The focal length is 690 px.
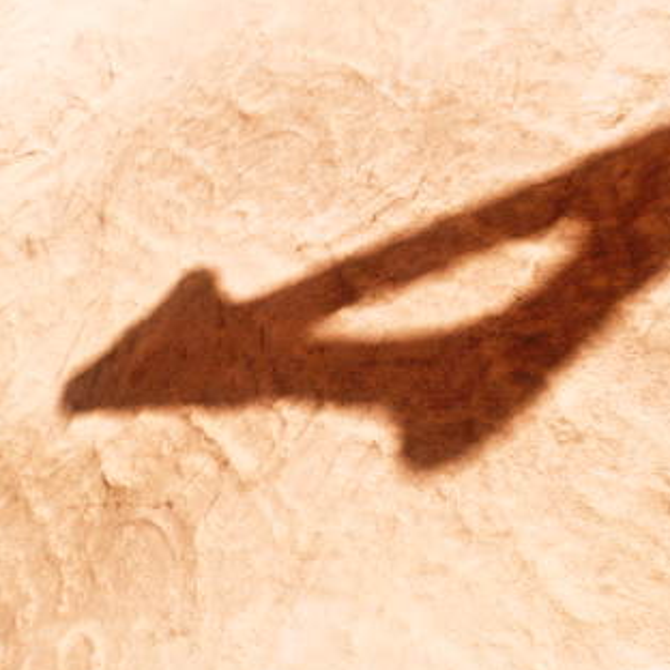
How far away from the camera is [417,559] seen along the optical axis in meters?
1.65

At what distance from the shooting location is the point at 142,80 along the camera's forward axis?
3.03 metres

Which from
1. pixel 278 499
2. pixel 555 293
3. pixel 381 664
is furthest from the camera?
pixel 278 499

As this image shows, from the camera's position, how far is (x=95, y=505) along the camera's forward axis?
7.16 ft

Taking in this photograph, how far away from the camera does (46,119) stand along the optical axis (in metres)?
3.27

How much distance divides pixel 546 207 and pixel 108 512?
62.4 inches

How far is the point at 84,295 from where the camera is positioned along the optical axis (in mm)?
2607

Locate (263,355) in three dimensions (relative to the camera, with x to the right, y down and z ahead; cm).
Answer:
(-22, 6, 211)

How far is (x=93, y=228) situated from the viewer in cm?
277

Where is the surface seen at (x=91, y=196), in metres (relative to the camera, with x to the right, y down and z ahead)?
(-1.02, -0.58, 2.86)

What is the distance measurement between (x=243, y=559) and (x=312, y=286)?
81 centimetres

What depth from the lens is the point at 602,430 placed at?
1.57 metres

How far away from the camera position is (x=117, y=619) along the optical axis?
1.99m

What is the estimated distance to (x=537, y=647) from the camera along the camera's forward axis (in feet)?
4.80

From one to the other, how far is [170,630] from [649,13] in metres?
2.19

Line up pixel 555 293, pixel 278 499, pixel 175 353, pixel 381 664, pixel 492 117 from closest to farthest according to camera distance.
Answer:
pixel 381 664 → pixel 555 293 → pixel 278 499 → pixel 492 117 → pixel 175 353

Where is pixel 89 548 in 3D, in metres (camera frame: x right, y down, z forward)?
(-0.75, 0.65, 2.13)

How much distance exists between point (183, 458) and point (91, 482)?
1.22 feet

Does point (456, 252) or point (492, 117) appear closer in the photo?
point (456, 252)

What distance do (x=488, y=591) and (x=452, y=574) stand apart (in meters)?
0.09

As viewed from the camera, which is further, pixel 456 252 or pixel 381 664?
pixel 456 252

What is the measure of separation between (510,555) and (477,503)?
14cm

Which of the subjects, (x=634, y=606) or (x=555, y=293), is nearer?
(x=634, y=606)
